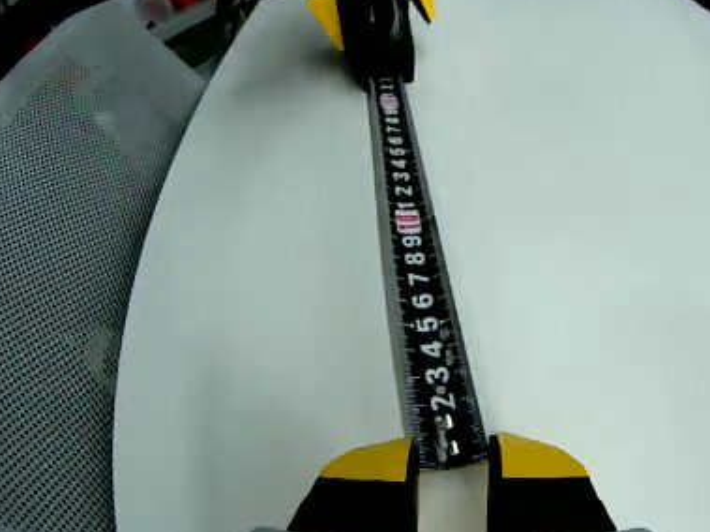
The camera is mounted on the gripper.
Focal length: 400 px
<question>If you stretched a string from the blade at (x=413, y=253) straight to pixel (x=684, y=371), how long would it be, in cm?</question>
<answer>That's roughly 12.4 centimeters.</answer>
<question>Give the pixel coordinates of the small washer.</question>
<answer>I can't find the small washer in this picture.</answer>
